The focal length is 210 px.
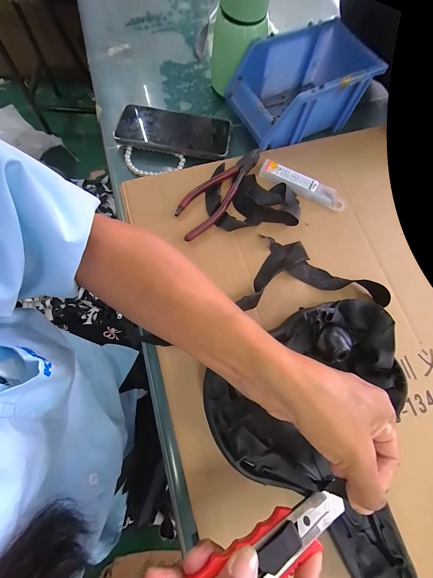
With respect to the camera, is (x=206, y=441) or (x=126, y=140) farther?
(x=126, y=140)

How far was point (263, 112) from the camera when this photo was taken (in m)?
0.299

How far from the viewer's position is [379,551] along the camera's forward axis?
6.91 inches

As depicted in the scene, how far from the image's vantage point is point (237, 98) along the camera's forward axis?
32.1cm

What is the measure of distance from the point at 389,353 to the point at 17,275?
0.283 metres

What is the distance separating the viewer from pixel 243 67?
303 millimetres

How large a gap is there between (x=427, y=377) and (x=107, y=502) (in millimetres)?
380

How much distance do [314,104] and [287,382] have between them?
1.125 feet

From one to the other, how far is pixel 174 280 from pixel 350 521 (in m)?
0.249

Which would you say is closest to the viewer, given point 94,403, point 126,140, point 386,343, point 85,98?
point 386,343

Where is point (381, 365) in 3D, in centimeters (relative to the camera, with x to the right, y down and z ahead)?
(14.1, 6.5, 18.3)

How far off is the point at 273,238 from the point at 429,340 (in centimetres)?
22.4

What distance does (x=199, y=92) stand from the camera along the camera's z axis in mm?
366

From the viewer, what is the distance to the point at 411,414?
0.773 feet

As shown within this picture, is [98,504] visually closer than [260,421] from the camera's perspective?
No

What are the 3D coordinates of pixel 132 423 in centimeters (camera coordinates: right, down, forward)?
(-14.9, 23.7, 37.6)

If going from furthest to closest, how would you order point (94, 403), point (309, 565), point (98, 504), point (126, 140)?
point (126, 140)
point (94, 403)
point (98, 504)
point (309, 565)

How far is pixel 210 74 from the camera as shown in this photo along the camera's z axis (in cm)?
37.9

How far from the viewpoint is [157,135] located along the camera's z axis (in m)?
0.312

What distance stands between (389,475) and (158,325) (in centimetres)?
19.4

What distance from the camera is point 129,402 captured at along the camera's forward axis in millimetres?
381

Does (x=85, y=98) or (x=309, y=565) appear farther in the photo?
(x=85, y=98)

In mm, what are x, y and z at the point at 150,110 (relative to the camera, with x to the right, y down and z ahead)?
(-102, -277, 330)
